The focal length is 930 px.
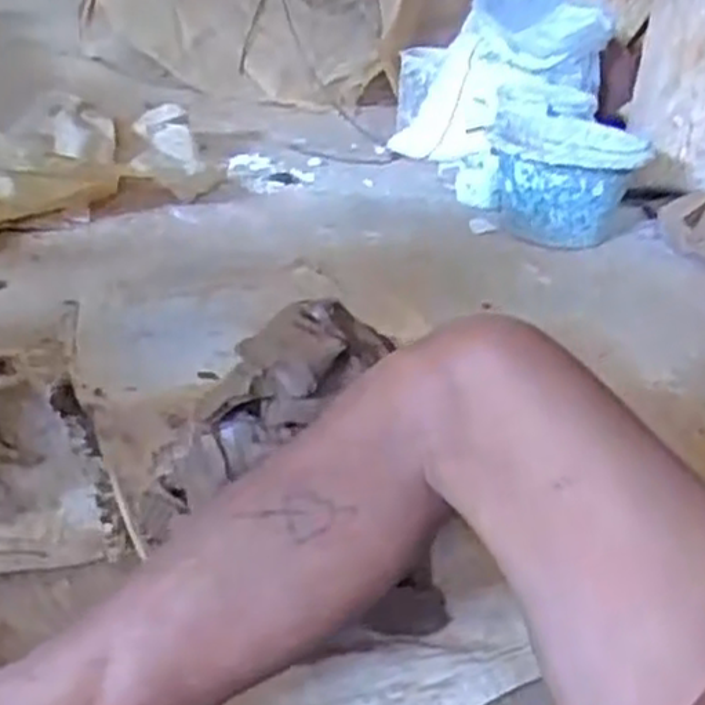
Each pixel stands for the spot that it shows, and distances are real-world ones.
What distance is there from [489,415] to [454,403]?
23 millimetres

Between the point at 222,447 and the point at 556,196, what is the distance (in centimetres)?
75.0

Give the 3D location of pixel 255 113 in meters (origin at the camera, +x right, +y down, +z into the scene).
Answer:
(-0.201, -0.497, 1.907)

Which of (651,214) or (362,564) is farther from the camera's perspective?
(651,214)

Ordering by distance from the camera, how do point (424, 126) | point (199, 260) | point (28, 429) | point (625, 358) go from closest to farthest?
point (28, 429) → point (625, 358) → point (199, 260) → point (424, 126)

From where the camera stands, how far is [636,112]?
1.614 m

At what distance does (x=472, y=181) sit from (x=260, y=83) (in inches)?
27.75

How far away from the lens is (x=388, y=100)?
6.848 feet

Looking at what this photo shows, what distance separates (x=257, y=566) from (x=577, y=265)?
932 mm

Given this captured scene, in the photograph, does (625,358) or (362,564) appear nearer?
(362,564)

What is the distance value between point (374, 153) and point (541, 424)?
1.315 m

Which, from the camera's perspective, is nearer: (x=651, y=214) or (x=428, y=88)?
(x=651, y=214)

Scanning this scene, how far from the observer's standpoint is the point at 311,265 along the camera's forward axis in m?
1.234

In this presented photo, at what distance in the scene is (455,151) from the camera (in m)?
1.730

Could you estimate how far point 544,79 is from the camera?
1563 millimetres

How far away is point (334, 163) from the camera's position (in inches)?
67.80

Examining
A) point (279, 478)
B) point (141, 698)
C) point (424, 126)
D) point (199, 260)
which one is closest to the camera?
point (141, 698)

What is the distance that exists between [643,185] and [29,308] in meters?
0.980

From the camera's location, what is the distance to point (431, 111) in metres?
1.739

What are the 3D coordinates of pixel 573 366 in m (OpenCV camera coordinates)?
(0.132, 0.008, 0.558)

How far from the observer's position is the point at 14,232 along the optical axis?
126.6 centimetres

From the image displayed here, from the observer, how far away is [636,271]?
1.337 metres

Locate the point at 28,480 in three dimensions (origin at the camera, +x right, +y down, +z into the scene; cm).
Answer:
(-28.0, 11.0, 82.0)
